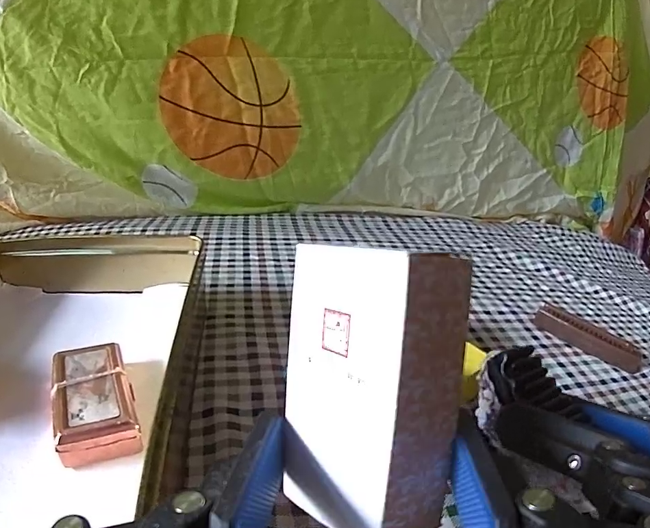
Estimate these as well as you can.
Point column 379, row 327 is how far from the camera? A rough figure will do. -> 3 inches or so.
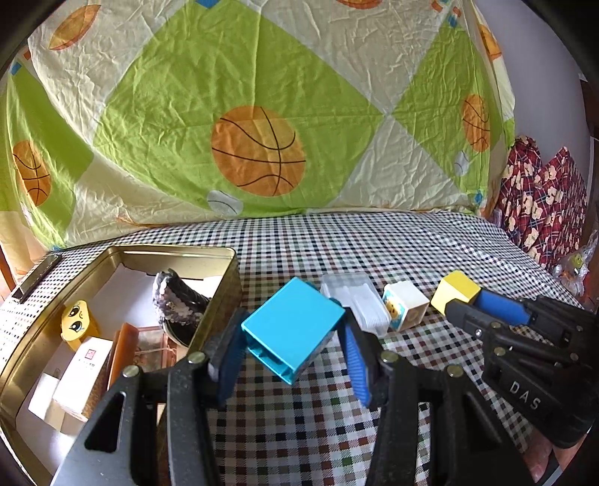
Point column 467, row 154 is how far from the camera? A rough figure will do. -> 16 inches or so.
